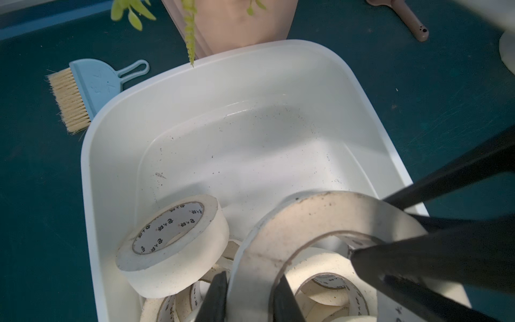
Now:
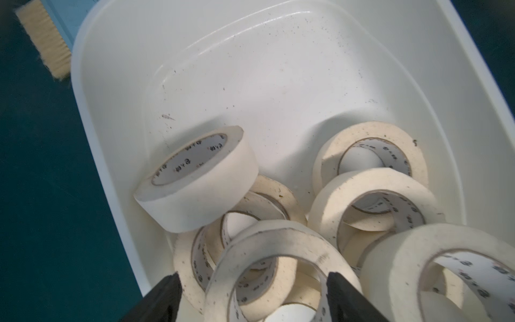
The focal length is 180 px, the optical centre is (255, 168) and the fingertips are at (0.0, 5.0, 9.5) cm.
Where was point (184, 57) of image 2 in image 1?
[181, 128]
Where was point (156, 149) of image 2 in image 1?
[145, 203]
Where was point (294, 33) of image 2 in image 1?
[276, 118]
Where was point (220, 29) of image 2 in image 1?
[214, 110]
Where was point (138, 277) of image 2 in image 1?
out of view
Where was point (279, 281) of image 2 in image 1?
out of view
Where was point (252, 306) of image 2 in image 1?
out of view
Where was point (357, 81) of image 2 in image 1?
[325, 163]
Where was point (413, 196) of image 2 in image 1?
[357, 281]
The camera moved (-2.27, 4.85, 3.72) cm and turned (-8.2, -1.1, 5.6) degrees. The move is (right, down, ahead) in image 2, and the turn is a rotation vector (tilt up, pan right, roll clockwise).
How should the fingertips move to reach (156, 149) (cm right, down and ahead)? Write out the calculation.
Same point in image 1: (145, 203)
Lens distortion: small, but non-square pixels can throw off triangulation
Depth by eye: about 22.7 cm
Right of the camera = (x - centre x) * depth / focal length = (156 - 255) * 22.7 / 180 = -12.5 cm
Down from the camera = (y - centre y) * depth / focal length = (149 - 168) * 22.7 / 180 = -2.4 cm
From the fingertips = (right, down, depth) - fingertips = (-12.5, -2.4, 22.7) - (0.0, 5.0, 9.5) = (-12.5, -7.4, 13.2) cm
Between the fingers? no
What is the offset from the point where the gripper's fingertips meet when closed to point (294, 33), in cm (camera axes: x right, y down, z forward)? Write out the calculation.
Same point in image 1: (276, 118)
Lens distortion: small, but non-square pixels can throw off triangulation
Depth by eye: about 23.9 cm
Right of the camera: about 5.3 cm
Down from the camera: about -16.8 cm
From the fingertips = (right, down, depth) - fingertips = (5.3, -16.8, 23.9) - (0.0, 5.0, 9.5) = (5.3, -21.8, 14.4) cm
Between the fingers? no
